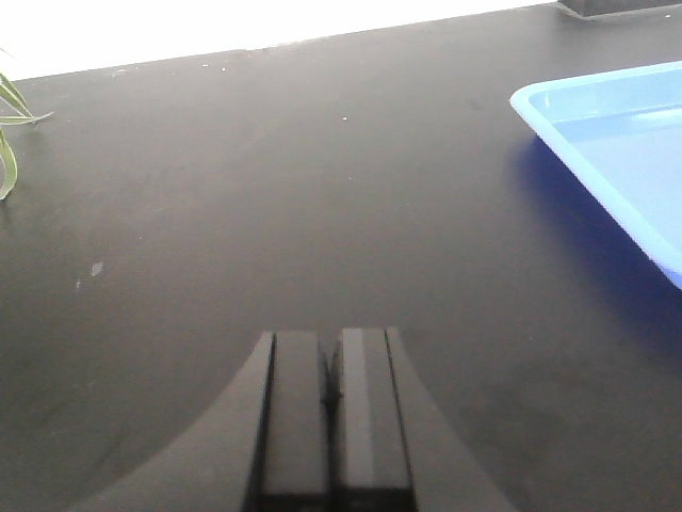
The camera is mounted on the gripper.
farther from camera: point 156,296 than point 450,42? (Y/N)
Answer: N.
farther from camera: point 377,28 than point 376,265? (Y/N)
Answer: Y.
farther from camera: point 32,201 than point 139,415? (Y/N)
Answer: Y.
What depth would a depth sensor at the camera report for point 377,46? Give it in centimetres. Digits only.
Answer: 69.5
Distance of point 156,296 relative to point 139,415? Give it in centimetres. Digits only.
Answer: 9.1
